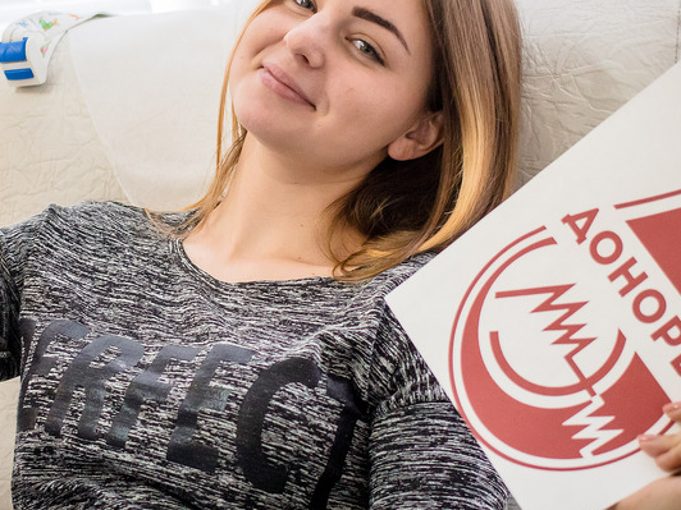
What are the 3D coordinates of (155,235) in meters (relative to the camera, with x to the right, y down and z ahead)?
(-0.22, -0.02, 1.20)

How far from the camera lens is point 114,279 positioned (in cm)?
112

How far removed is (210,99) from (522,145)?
1.42ft

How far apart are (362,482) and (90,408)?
0.90 ft

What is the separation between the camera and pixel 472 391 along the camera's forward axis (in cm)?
73

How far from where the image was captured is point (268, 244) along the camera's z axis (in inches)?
46.0

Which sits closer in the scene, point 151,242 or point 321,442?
point 321,442

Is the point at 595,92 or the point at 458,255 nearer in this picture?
the point at 458,255

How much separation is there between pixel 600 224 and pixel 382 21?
47 cm

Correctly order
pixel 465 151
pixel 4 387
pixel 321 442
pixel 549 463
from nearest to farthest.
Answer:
pixel 549 463 → pixel 321 442 → pixel 465 151 → pixel 4 387

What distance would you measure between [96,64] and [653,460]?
40.3 inches

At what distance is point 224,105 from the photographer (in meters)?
1.29

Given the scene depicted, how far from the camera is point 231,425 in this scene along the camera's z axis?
0.95 meters

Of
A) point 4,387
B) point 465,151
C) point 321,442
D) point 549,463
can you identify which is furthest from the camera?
point 4,387

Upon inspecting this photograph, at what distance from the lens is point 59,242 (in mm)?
1158

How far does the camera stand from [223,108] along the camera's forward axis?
128 centimetres

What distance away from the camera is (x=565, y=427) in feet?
2.30

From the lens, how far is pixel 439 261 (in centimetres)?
77

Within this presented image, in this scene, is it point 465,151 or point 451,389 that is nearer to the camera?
point 451,389

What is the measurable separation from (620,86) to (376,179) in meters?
0.29

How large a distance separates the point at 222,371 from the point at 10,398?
510 millimetres

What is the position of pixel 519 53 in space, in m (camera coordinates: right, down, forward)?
(0.21, -0.23, 1.21)

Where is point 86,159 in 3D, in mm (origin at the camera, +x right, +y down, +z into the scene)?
(-353, -133, 1409)
